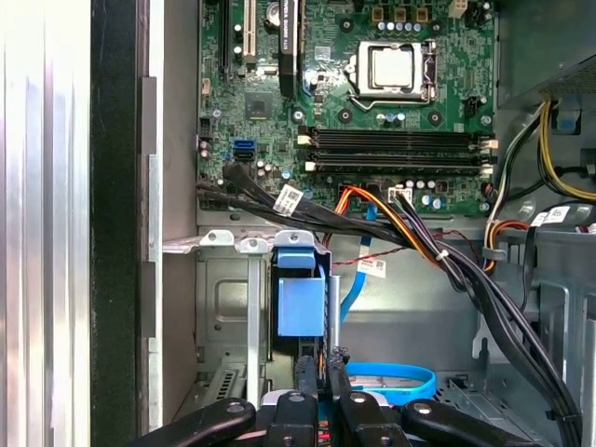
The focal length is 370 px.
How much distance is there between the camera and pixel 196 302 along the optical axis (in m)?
0.315

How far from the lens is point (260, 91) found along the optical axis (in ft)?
0.983

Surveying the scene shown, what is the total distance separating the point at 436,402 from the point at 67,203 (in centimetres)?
32.8

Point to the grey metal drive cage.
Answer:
[223,307]

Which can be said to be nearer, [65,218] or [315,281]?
[315,281]

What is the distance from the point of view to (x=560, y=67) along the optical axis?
24.2 centimetres

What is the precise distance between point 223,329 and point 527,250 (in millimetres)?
241

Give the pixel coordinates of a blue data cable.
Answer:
[396,376]

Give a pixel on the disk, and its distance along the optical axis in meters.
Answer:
(302, 302), 0.165 meters

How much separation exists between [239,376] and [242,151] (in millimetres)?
181

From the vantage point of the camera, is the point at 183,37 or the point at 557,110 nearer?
the point at 183,37

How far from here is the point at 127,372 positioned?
0.147m

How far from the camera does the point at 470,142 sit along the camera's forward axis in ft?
0.980

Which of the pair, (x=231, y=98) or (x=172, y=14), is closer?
(x=172, y=14)

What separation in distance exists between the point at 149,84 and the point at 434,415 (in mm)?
156

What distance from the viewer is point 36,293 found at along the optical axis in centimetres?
32.1

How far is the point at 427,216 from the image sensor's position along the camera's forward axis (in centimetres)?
30.8

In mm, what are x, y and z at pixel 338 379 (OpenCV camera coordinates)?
(15, 55, 134)

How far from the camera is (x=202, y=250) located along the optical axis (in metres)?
0.316

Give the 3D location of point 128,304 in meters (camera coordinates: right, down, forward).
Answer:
(-0.067, 0.030, 0.146)
